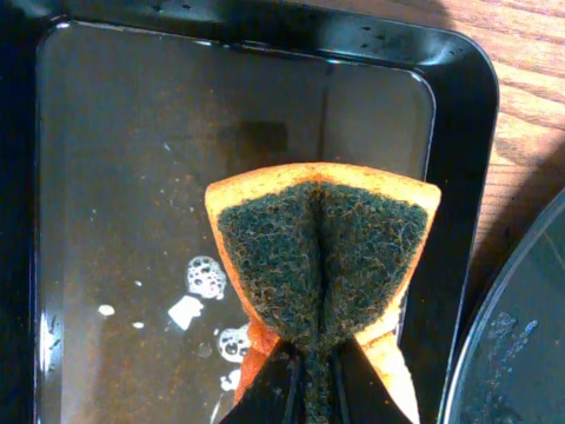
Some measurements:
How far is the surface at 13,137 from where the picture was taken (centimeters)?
15.3 centimeters.
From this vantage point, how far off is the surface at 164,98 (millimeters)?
166 millimeters.
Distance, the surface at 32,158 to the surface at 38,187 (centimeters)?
1.2 centimeters.
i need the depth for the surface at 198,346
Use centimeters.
18.8 centimeters.
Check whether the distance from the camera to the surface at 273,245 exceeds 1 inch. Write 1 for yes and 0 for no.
1
